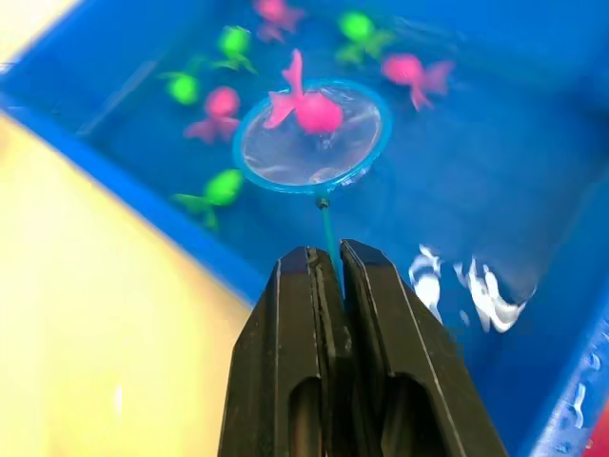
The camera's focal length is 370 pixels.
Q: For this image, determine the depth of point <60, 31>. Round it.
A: About 22 cm
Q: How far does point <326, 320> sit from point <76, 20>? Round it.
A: About 26 cm
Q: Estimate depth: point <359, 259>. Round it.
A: About 8 cm
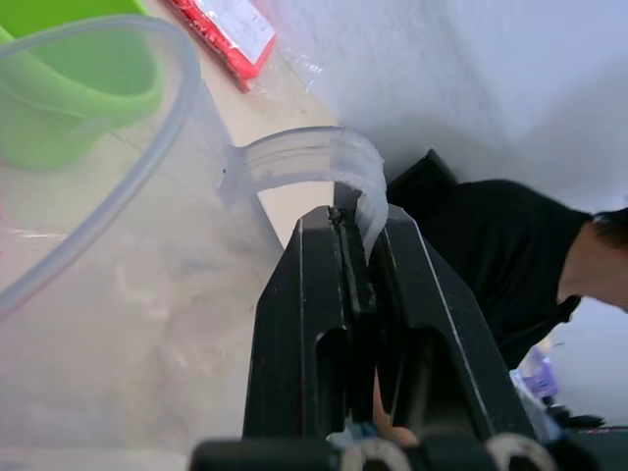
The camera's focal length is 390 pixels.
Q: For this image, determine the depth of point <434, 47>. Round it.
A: About 67 cm
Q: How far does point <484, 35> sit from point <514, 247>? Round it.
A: About 42 cm
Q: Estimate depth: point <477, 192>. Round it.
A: About 78 cm
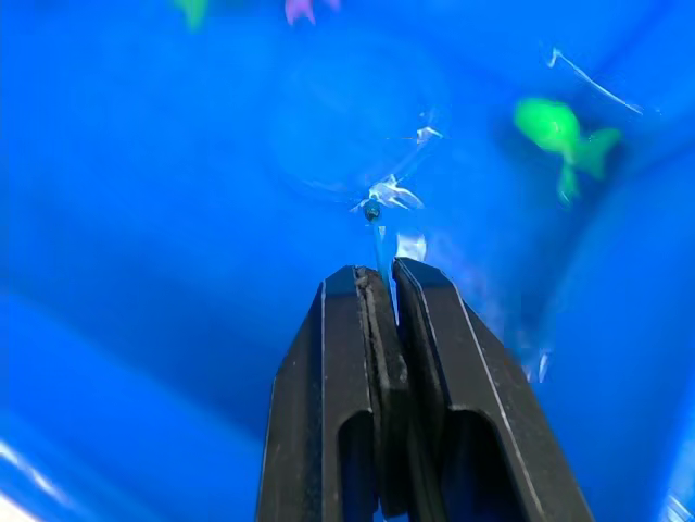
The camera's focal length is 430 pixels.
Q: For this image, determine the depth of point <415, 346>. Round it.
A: About 7 cm
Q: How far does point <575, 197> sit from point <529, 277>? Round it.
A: About 4 cm
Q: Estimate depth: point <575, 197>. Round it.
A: About 16 cm
